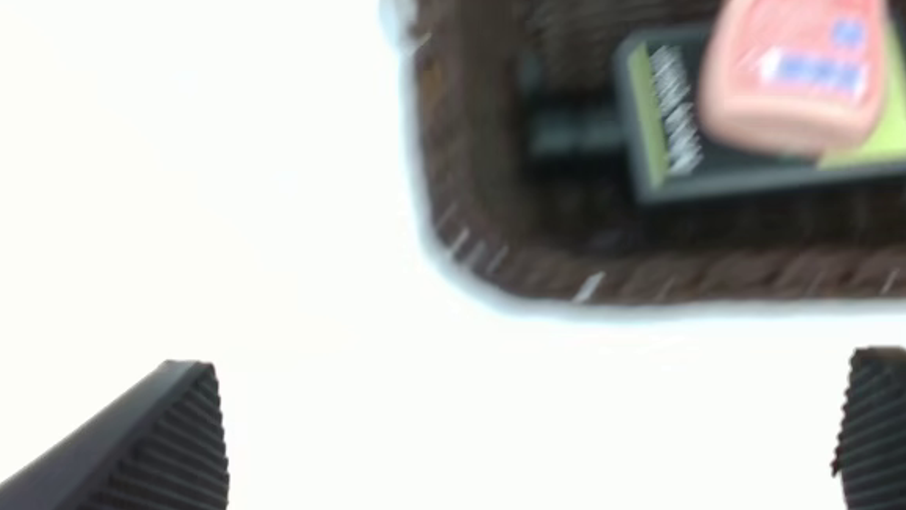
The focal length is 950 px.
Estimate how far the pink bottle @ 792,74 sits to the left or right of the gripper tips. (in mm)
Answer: About 94 millimeters right, I think.
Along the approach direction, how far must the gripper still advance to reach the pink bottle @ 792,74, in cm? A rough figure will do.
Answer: Roughly 20 centimeters.
